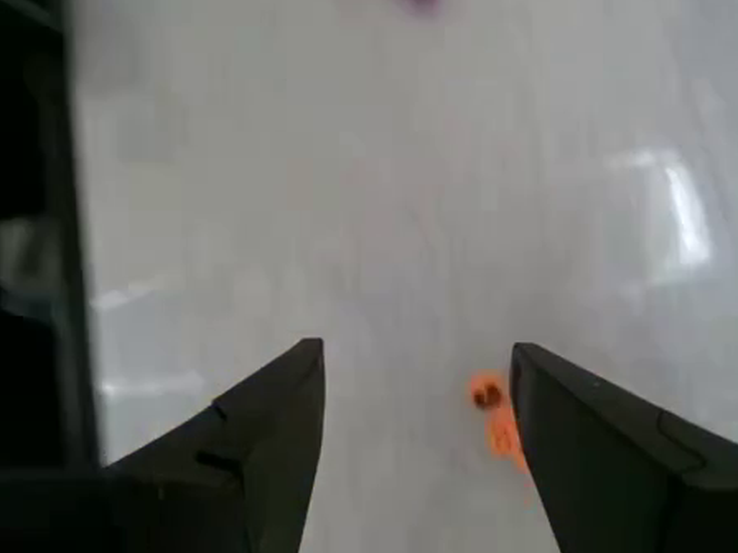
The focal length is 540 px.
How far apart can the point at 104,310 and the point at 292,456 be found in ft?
0.545

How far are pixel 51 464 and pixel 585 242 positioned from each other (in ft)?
0.698

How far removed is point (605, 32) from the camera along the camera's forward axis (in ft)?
0.585

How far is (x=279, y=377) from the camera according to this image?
8.6 centimetres

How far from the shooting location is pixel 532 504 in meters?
0.158

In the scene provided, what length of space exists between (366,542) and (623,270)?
117 mm

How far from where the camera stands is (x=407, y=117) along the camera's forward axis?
0.634ft

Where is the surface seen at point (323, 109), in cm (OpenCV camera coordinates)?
(-1.7, -6.4, 20.4)

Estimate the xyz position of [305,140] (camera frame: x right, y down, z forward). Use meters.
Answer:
(-0.024, -0.051, 0.203)

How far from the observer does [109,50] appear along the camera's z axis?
0.239 metres

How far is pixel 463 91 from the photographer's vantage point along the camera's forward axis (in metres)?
0.189

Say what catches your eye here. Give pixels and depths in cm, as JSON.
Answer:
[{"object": "orange trinket", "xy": [495, 415], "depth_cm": 16.5}]

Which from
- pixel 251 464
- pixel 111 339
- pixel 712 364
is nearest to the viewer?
pixel 251 464

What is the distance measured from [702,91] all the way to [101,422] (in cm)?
24.1

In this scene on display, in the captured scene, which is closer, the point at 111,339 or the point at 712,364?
the point at 712,364

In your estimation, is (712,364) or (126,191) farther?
(126,191)

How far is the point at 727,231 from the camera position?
158 millimetres

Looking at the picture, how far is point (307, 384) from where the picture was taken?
8.6cm
